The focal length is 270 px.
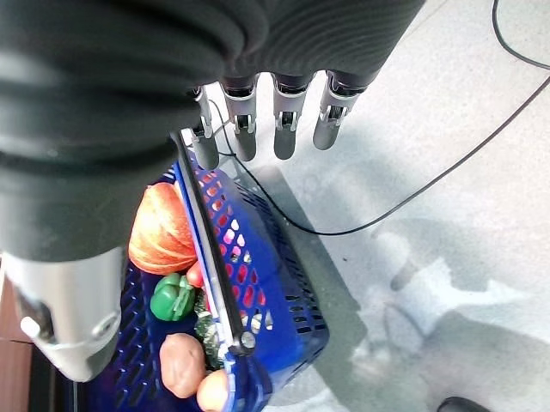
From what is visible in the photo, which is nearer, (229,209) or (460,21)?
(229,209)

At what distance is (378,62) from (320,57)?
25 millimetres

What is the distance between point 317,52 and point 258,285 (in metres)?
0.291

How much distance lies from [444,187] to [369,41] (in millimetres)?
507

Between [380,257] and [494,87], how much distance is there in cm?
36.4

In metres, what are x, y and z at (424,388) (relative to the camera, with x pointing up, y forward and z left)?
(-0.264, 0.441, -0.259)

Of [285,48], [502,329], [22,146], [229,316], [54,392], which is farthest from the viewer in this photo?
[502,329]

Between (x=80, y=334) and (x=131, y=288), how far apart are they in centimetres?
47.9

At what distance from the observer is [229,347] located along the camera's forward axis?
0.206 m

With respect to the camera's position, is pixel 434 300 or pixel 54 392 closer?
pixel 54 392

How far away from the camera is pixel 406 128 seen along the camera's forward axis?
0.552m

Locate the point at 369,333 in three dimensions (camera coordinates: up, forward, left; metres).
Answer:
(-0.202, 0.501, -0.196)

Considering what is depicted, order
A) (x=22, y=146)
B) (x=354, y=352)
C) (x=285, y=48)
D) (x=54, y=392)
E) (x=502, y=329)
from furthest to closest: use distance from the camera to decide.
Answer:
(x=354, y=352) > (x=502, y=329) > (x=54, y=392) > (x=285, y=48) > (x=22, y=146)

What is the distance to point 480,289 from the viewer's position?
432 mm

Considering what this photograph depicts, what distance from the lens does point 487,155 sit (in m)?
0.466

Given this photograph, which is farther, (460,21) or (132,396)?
(460,21)

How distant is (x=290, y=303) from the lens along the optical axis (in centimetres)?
38.0

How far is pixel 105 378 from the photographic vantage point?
0.379 meters

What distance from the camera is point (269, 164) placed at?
2.374 ft

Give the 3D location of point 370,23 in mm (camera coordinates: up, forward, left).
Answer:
(51, 70, -28)

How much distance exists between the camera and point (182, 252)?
447mm

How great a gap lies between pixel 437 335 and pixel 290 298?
10.24 inches

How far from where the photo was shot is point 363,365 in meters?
0.496
